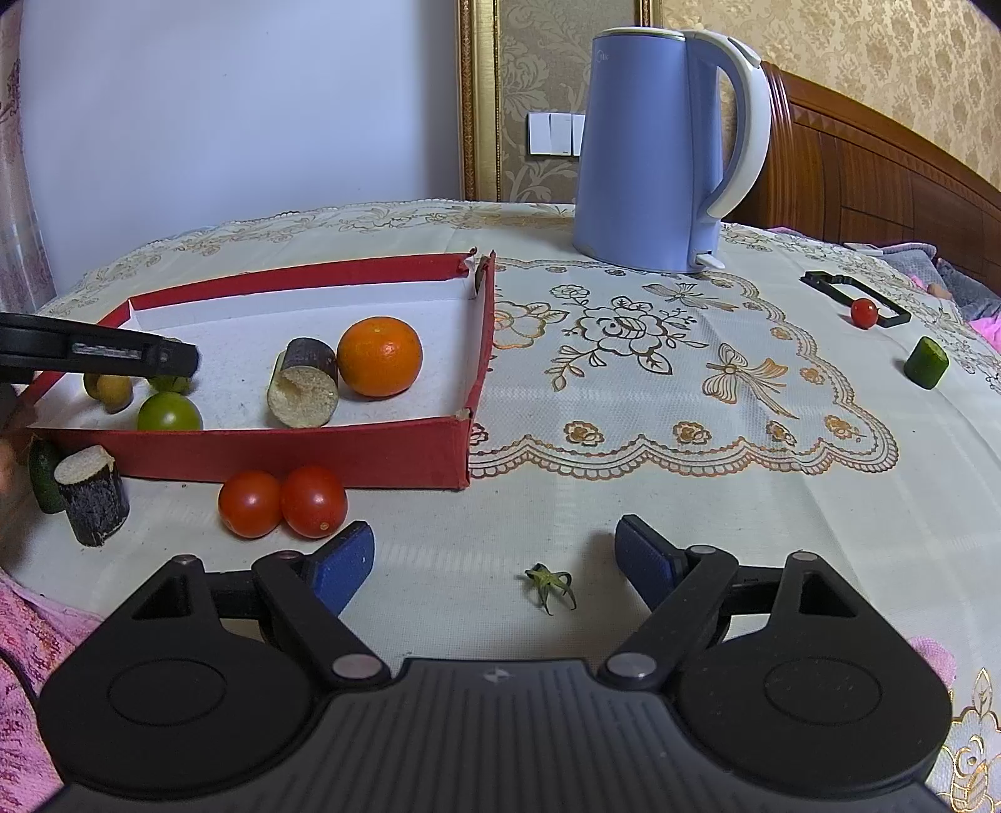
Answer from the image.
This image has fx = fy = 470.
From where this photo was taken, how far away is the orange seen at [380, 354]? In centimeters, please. About 21.4 cm
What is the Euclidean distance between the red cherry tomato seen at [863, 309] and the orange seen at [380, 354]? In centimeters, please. About 38.9 cm
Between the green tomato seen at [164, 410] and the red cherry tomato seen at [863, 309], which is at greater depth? The red cherry tomato
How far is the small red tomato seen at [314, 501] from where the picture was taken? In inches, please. About 6.0 in
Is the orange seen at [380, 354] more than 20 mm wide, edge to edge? Yep
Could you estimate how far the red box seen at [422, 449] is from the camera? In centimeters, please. About 16.8 cm
